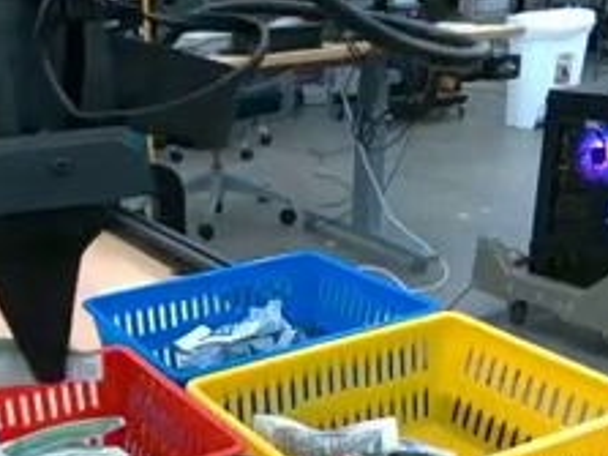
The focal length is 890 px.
[INFO] the spot at pixel (467, 208) range from camera: 3.55 metres
[INFO] distance camera to the spot at pixel (80, 369): 0.39 metres
[INFO] nearest to cam (the spot at pixel (331, 146)|the spot at pixel (20, 200)): the spot at pixel (20, 200)
[INFO] the spot at pixel (538, 222) or the spot at pixel (473, 323) farther away: the spot at pixel (538, 222)
[INFO] Euclidean distance the spot at pixel (473, 323) to the spot at pixel (80, 369): 0.19 metres
[INFO] viewer distance to the spot at pixel (72, 39): 0.32 metres
[INFO] line length the spot at pixel (20, 200) to the spot at pixel (538, 222): 2.47 metres
[INFO] spatial distance the spot at pixel (331, 146) to the spot at pixel (467, 208): 1.11 metres
